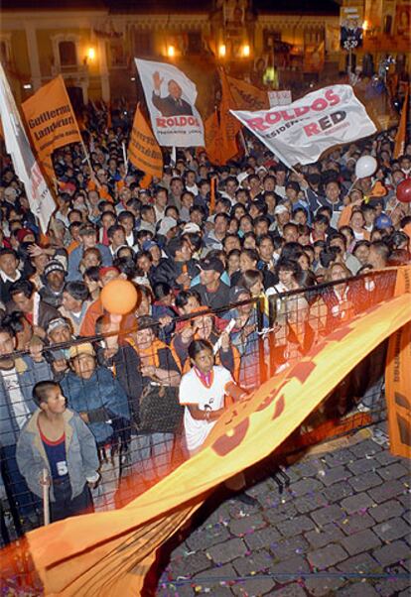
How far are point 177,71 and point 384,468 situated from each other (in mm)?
8939

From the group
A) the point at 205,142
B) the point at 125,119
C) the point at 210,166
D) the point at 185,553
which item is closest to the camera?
the point at 185,553

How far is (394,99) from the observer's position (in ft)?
93.4

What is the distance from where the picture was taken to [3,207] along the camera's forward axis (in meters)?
11.6

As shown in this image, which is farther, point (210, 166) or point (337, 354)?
point (210, 166)

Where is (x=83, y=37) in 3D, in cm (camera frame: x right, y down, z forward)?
(-1082, -2328, 4734)

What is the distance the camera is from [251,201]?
11.0 metres

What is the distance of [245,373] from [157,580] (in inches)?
88.7

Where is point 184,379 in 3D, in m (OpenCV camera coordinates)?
(-0.20, 0.76, 5.00)

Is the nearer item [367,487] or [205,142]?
[367,487]

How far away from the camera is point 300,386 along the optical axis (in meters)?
3.07

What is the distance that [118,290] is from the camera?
5148 mm

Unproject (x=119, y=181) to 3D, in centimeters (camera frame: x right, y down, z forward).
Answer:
(-234, -318, 1452)

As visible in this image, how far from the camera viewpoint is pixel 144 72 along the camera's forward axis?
1120cm

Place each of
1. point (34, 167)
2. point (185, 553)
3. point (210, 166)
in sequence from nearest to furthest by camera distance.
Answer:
point (185, 553), point (34, 167), point (210, 166)

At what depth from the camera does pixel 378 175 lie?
1284cm

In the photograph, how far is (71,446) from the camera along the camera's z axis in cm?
461

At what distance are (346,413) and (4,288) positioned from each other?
4808 millimetres

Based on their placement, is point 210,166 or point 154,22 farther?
point 154,22

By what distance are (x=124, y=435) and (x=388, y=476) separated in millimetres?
2761

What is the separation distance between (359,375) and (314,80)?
143ft

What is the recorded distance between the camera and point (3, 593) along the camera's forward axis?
4.01 m

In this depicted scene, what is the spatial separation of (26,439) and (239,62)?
54.7m
